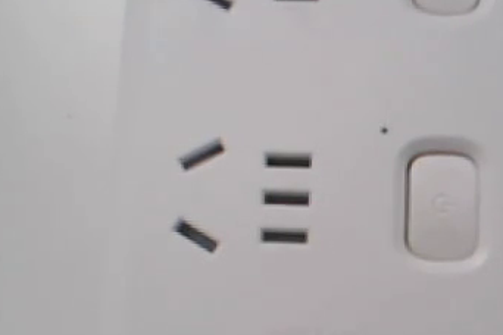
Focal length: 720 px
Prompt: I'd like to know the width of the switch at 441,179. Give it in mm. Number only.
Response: 11

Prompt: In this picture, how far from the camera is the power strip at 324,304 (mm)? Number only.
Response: 111

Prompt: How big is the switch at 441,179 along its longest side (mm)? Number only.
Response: 17

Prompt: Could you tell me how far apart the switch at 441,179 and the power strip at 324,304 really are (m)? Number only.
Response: 0.027

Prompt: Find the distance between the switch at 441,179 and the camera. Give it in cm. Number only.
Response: 11.4

